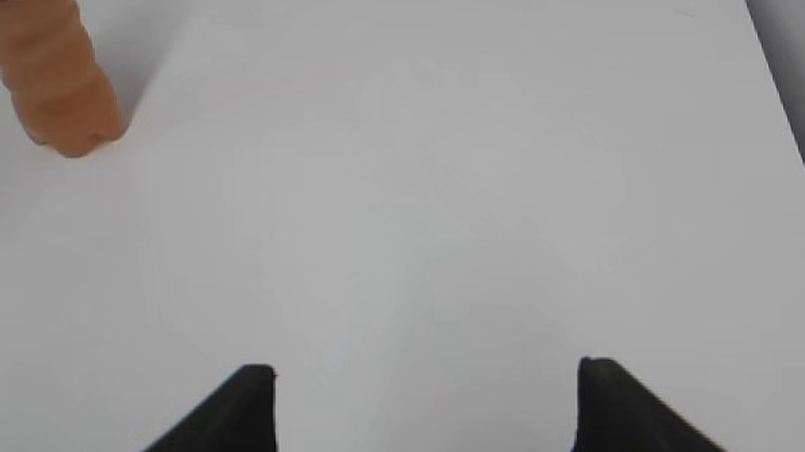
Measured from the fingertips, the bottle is 39.4 cm away.
